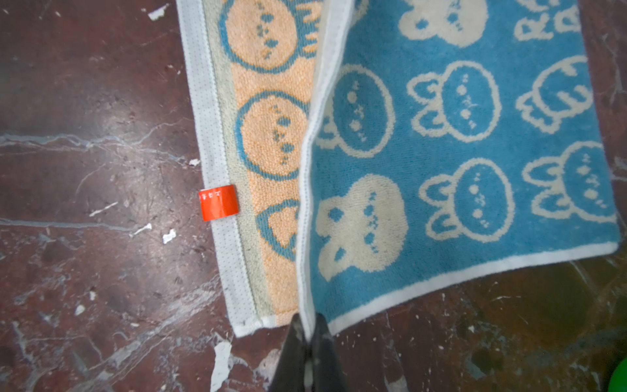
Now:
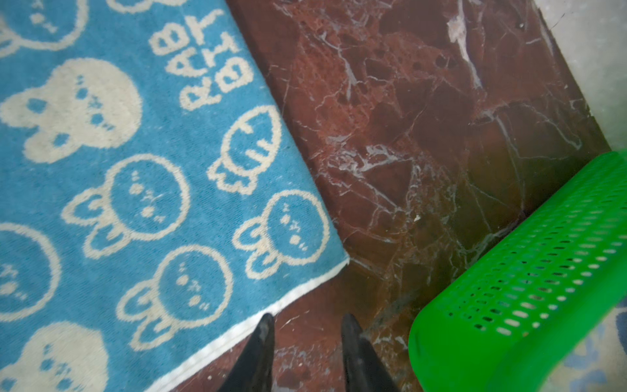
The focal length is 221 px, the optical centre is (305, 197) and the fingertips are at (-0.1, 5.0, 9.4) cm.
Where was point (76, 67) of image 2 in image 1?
out of view
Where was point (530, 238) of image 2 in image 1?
out of view
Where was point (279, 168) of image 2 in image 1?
[590, 117]
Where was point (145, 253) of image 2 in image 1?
[453, 149]
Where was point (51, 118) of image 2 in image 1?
[423, 3]
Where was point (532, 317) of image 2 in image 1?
out of view
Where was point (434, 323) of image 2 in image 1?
out of view
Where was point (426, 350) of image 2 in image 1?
out of view
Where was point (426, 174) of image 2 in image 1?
out of view
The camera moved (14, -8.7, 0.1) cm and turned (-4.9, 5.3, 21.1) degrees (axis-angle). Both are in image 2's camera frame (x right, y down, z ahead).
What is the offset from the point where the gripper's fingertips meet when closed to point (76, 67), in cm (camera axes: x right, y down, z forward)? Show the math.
Same point in image 1: out of view, so can't triangulate
Depth by eye: about 13.2 cm
Right of the camera: about -13.7 cm
Down from the camera: about -7.3 cm
From the fingertips = (right, down, depth) - fingertips = (-13.7, -7.3, 13.2) - (-0.1, 5.0, 9.4) = (-13.6, -12.3, 3.8) cm
Would the fingertips close on that exact spot? no
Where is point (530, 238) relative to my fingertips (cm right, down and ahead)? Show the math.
Same point in image 1: out of view, so can't triangulate
Depth by eye: about 17.6 cm
Right of the camera: about 18.0 cm
Down from the camera: about 3.1 cm
From the fingertips = (right, down, depth) - fingertips = (18.0, 3.1, 17.6) - (-0.1, 5.0, 9.4) = (18.1, -1.9, 8.2) cm
Would the fingertips close on that exact spot? no
